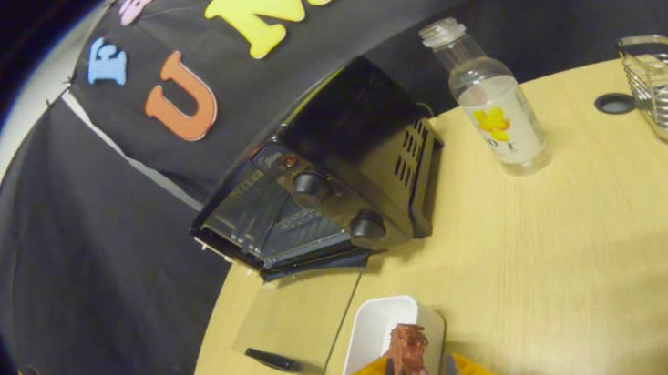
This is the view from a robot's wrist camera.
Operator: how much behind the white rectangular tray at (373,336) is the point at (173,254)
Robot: 87.6 cm
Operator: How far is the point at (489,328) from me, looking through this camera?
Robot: 18.0 cm
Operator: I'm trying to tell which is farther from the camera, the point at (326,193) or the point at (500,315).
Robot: The point at (326,193)
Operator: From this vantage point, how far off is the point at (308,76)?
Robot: 63.2 cm
